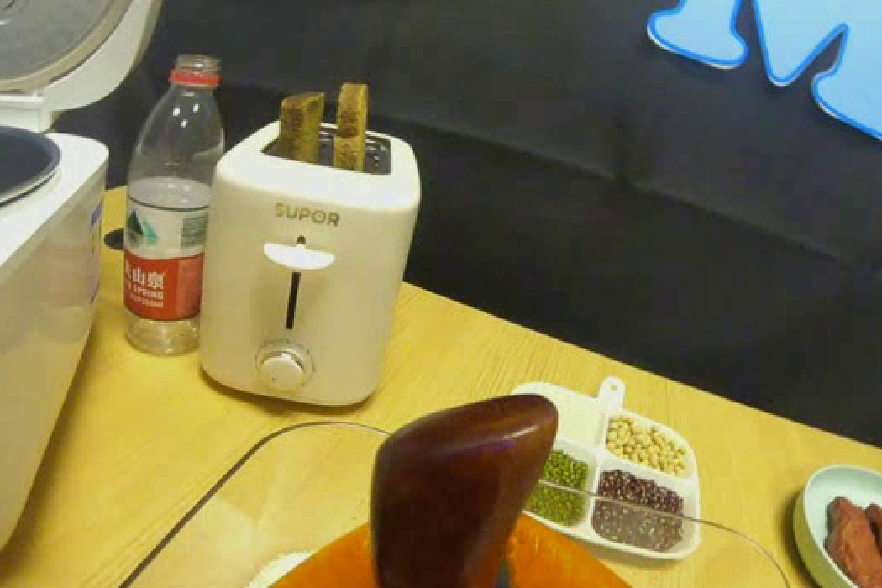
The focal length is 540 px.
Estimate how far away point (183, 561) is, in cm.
20.7
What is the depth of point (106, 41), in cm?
25.2
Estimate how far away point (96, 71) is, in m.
0.261
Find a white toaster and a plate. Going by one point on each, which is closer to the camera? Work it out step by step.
White toaster: at (313, 222), depth ≈ 27.0 cm
Plate: at (850, 483), depth ≈ 35.5 cm
Depths: 27.0 < 35.5
Closer: white toaster
